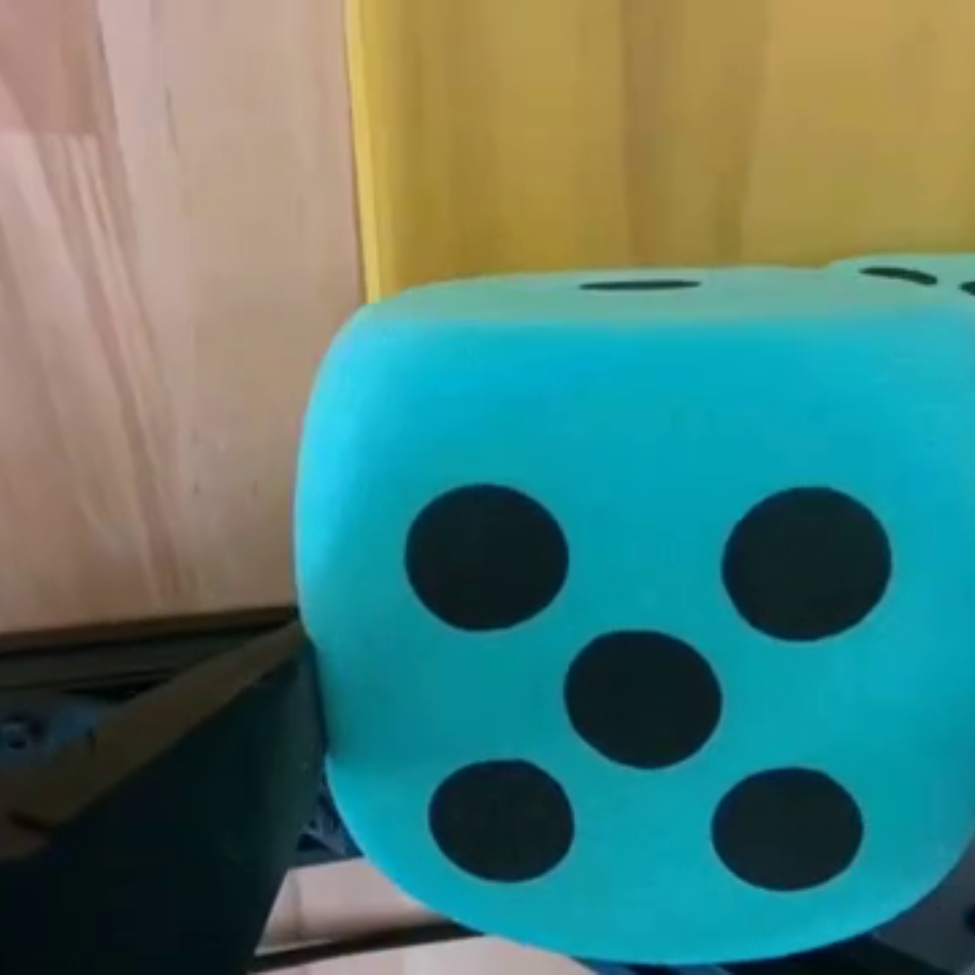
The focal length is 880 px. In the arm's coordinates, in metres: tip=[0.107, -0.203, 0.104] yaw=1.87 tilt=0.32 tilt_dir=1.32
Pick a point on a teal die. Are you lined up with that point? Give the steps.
Teal die: at (662, 545)
Spot straight below the gripper: (657, 648)
Offset right in the picture ≈ -0.005 m
Offset up in the picture ≈ 0.025 m
Picture right, in the arm's axes = (cos(yaw), sin(yaw)) = (cos(1.87), sin(1.87)) = (-0.295, 0.956)
Picture up, in the arm's axes = (-sin(yaw), cos(yaw)) = (-0.956, -0.295)
Move = offset right * picture right + offset up * picture up = -0.005 * (-0.295, 0.956) + 0.025 * (-0.956, -0.295) = (-0.022, -0.012) m
Target = tip + move = (0.107, -0.203) + (-0.022, -0.012) = (0.085, -0.215) m
Distance to move = sqrt((-0.022)^2 + (-0.012)^2) = 0.025 m
Lined up (within 0.02 m)? 0.025 >= 0.02, so no
